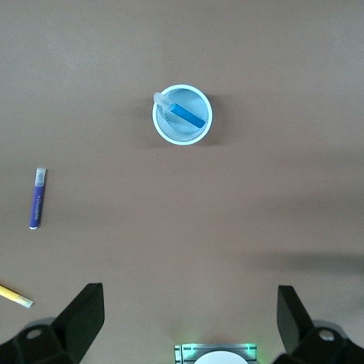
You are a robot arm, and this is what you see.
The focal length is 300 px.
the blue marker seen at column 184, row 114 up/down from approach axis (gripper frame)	up by 136 millimeters
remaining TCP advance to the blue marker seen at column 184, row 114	332 millimeters
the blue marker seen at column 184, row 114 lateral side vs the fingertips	left
